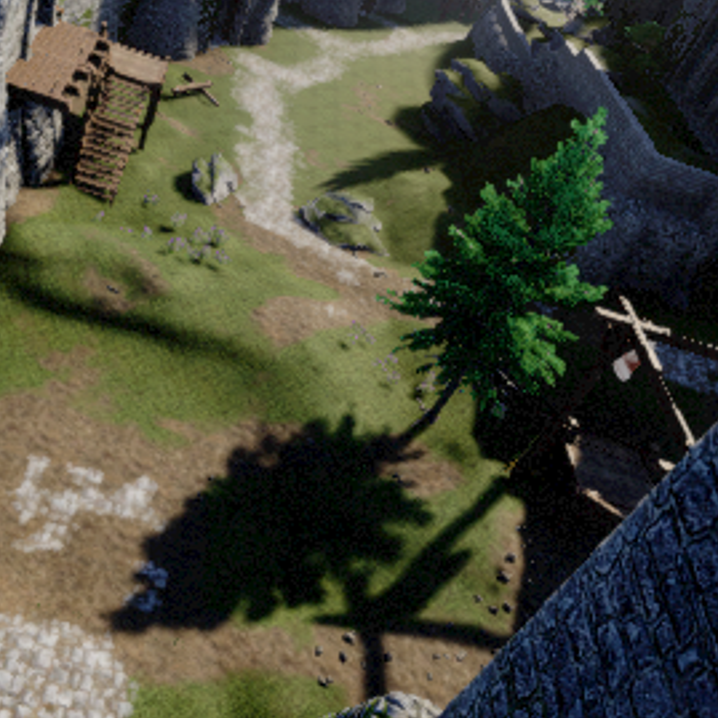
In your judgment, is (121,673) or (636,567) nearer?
(636,567)

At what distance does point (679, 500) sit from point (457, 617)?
14740 mm

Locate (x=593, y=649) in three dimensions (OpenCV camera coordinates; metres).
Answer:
(2.68, 3.47, 10.44)

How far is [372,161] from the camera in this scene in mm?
47068

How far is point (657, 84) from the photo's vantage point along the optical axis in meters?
49.0

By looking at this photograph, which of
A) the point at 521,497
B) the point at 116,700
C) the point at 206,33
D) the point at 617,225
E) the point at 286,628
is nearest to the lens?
the point at 116,700

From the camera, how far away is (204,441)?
25.8 m

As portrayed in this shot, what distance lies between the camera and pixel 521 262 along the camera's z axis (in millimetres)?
26314

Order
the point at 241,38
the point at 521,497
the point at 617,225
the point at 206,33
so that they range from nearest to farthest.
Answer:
the point at 521,497, the point at 617,225, the point at 206,33, the point at 241,38

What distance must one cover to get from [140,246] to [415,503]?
45.4 feet

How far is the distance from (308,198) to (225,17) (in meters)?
18.6

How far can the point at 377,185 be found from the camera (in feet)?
147

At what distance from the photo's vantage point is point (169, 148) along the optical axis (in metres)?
39.6

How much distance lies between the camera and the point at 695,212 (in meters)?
40.0

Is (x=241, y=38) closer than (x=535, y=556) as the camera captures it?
No

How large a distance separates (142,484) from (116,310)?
24.7 feet

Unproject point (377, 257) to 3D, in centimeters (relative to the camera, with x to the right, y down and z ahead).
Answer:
(53, -448, 3964)

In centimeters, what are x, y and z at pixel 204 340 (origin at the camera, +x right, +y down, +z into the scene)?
(-551, -59, 2912)

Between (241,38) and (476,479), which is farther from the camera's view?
(241,38)

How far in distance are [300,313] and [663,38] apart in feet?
101

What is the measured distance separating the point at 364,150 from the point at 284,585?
31037 mm

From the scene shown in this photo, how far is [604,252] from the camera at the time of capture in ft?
129

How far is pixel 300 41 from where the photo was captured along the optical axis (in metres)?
58.7
